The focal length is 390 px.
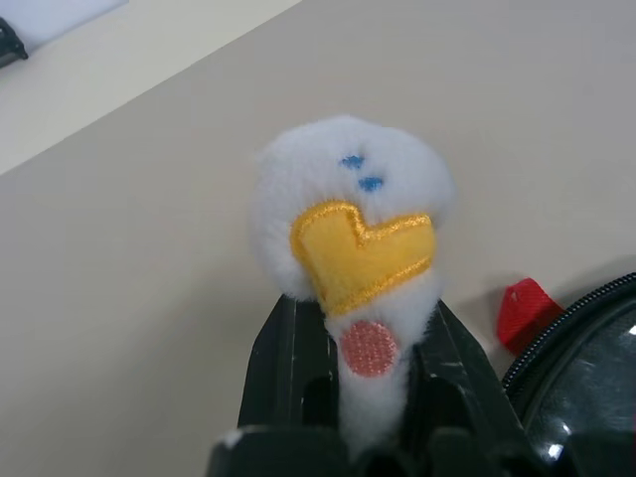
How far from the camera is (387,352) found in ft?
0.206

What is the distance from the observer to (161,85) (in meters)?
0.342

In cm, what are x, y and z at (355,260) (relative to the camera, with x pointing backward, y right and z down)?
(-6.4, 0.6, 0.3)

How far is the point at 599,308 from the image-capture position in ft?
0.469

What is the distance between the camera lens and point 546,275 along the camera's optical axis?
156mm

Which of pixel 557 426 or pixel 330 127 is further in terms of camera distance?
pixel 557 426

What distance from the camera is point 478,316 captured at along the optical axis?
152mm

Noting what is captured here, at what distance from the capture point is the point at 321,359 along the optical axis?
0.201 feet

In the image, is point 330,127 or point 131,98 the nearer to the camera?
point 330,127

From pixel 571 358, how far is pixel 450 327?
95 mm

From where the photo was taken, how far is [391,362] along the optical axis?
0.063 m

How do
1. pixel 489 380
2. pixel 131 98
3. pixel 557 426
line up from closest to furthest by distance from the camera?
pixel 489 380
pixel 557 426
pixel 131 98

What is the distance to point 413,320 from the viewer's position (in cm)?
6.4

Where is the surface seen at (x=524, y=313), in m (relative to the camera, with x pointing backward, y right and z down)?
(-0.146, 0.077, 0.027)

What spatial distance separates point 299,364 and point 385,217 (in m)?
0.028

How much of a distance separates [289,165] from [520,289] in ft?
0.390

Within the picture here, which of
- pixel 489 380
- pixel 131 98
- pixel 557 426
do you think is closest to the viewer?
pixel 489 380

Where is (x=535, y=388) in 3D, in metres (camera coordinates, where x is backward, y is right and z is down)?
(-0.132, 0.074, 0.050)

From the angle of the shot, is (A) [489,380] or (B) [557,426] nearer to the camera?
(A) [489,380]

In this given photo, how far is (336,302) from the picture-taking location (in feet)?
0.214

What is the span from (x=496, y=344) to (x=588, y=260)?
0.174 feet
